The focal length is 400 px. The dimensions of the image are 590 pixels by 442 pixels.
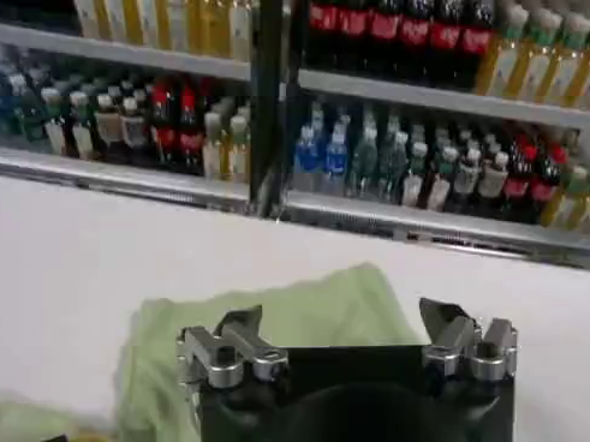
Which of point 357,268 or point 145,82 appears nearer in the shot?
point 357,268

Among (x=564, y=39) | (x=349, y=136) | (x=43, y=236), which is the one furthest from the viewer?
(x=349, y=136)

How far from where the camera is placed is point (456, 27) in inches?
34.22

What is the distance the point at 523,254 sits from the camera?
1.002 meters

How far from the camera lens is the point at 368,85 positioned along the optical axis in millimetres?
928

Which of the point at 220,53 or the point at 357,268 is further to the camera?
the point at 220,53

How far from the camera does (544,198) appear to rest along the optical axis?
1009mm

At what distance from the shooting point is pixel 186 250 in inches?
11.99

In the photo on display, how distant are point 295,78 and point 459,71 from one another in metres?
0.397

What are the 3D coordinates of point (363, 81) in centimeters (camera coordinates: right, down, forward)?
(16.1, -32.7, 92.5)

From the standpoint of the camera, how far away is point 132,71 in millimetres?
1273

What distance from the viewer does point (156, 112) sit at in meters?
1.083

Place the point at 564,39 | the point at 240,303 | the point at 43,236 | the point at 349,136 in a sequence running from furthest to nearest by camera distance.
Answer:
the point at 349,136 → the point at 564,39 → the point at 43,236 → the point at 240,303

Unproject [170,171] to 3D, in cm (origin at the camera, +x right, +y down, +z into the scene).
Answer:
(-35.4, -14.2, 118.0)

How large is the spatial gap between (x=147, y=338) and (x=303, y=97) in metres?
1.043

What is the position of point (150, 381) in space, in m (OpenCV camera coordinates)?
(-0.076, 0.085, 0.217)

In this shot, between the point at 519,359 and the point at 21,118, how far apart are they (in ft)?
4.319

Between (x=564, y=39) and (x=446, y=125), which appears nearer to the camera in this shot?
(x=564, y=39)

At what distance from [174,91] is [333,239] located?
0.936 meters

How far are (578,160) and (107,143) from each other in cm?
129.7

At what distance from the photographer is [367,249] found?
321 millimetres

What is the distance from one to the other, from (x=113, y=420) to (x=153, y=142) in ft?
3.404

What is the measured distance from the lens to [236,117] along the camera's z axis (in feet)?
3.545
